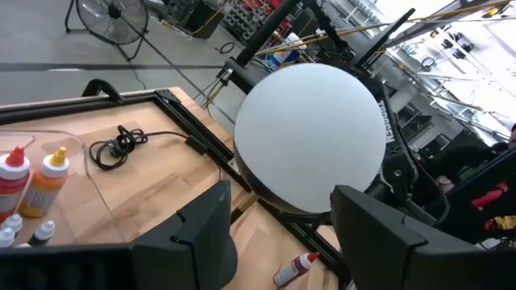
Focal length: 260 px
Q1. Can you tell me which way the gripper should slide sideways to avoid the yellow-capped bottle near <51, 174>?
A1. right

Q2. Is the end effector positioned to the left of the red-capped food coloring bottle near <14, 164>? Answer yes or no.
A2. no

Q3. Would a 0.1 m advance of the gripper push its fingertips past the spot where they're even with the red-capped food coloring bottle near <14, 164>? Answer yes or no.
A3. no

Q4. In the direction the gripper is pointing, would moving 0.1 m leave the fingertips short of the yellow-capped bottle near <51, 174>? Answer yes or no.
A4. yes

